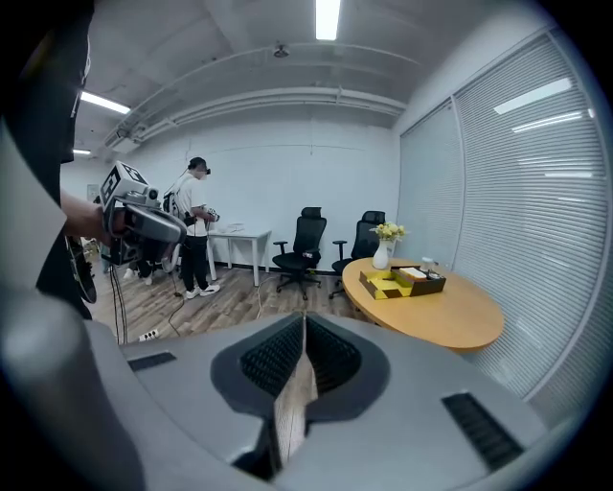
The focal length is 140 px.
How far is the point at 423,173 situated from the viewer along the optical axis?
1.330 meters

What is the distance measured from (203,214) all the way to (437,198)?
245.1cm

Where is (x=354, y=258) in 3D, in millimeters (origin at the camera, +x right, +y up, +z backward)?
(681, -220, -2039)

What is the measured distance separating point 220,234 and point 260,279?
91.7 cm

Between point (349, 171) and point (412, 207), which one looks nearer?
point (412, 207)

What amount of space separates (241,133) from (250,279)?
254.4 cm

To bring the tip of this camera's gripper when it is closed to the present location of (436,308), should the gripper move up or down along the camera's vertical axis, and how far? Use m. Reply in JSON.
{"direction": "down", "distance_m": 0.238}

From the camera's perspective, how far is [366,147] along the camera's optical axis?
6.577 feet

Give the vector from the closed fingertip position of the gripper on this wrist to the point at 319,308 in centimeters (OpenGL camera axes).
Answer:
(14.2, -71.8, -151.8)

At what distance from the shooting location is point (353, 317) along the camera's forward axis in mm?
1468

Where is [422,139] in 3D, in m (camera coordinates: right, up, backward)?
(1.389, 1.257, -1.241)

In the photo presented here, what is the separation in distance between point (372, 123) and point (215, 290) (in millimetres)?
3575

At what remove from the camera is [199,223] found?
1.366 meters

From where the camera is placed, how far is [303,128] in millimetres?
2019

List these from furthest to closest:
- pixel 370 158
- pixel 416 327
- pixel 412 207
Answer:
pixel 370 158
pixel 412 207
pixel 416 327

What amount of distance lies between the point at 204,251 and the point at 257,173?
1.491 m

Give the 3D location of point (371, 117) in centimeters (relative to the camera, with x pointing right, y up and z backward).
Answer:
(108.3, 216.2, -189.5)

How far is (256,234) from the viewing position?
6.259ft

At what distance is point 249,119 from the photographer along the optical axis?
6.613 feet

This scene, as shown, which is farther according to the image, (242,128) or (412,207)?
(242,128)

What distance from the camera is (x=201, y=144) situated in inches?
83.58

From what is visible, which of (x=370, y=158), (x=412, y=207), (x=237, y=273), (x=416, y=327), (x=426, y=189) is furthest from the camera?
(x=237, y=273)

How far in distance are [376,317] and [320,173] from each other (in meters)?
2.166

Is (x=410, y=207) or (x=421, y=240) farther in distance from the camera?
(x=410, y=207)

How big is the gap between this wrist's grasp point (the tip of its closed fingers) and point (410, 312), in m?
0.614

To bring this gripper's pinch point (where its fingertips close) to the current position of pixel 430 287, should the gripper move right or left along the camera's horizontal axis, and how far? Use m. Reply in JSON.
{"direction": "right", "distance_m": 0.639}

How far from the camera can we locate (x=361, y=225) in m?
1.967
